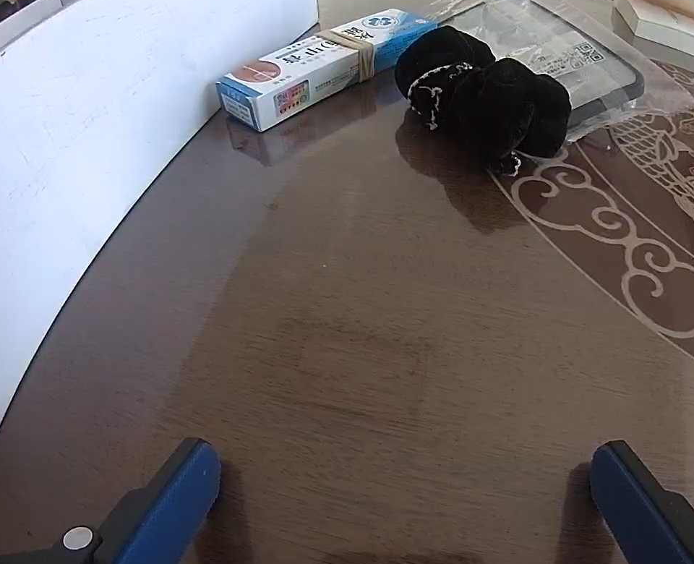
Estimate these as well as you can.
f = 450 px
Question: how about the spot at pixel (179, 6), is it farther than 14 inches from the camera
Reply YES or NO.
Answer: NO.

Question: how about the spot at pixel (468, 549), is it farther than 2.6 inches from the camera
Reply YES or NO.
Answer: YES.

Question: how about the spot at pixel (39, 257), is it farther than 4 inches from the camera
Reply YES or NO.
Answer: YES.

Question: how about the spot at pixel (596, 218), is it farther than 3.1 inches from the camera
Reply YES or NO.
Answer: YES.

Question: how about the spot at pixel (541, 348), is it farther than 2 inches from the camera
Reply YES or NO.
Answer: YES.

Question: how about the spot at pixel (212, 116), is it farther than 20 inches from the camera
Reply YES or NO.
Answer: NO.

